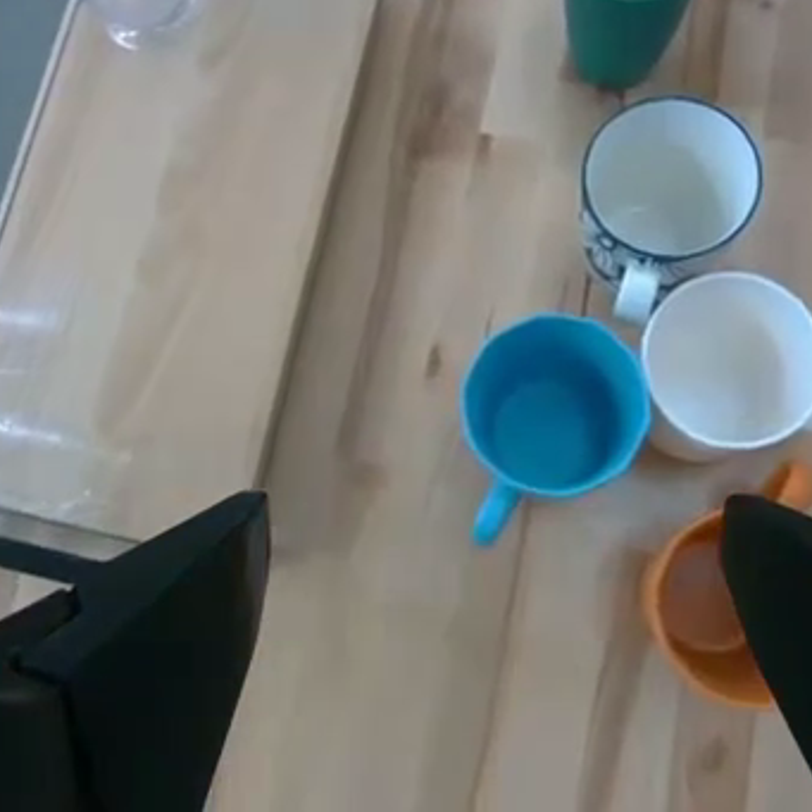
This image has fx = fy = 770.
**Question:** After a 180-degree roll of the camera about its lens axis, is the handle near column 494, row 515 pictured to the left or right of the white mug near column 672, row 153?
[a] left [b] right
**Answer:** [b] right

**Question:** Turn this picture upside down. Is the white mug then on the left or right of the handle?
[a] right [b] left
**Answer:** [b] left

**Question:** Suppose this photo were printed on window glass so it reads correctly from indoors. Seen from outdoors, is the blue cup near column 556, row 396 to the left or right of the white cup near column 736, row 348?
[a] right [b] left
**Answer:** [a] right

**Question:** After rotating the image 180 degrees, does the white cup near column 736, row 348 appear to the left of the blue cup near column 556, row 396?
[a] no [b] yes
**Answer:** [b] yes

